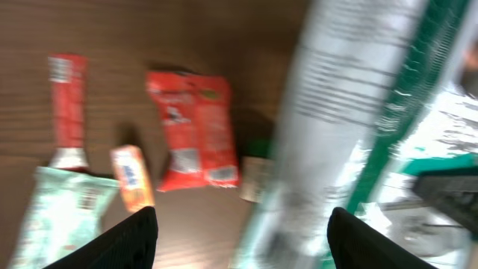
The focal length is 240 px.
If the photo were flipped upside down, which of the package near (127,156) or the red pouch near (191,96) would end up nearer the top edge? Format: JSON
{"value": "the package"}
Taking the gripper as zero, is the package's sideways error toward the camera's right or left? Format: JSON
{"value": "left"}
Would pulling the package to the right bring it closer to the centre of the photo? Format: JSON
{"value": "yes"}
